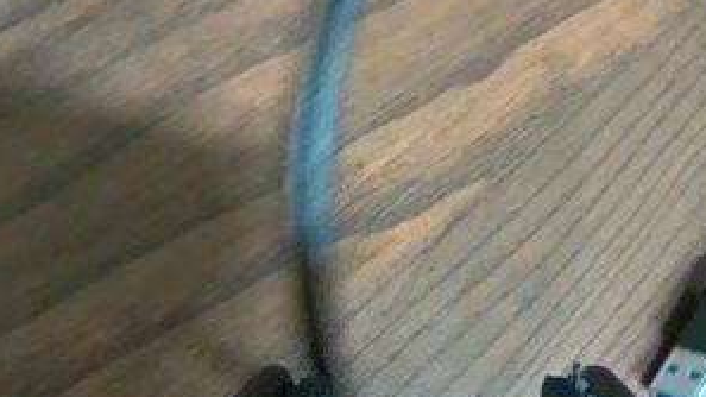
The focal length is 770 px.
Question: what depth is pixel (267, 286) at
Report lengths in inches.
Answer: Somewhere near 6.2 in.

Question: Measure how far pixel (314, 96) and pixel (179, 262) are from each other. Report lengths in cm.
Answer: Straight line: 4.6 cm.

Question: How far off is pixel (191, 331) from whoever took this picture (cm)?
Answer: The depth is 15.2 cm.

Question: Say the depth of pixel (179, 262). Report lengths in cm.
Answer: Looks like 15.5 cm.

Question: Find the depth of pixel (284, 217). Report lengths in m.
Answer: 0.163 m.

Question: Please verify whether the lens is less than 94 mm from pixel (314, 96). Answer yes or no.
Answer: no

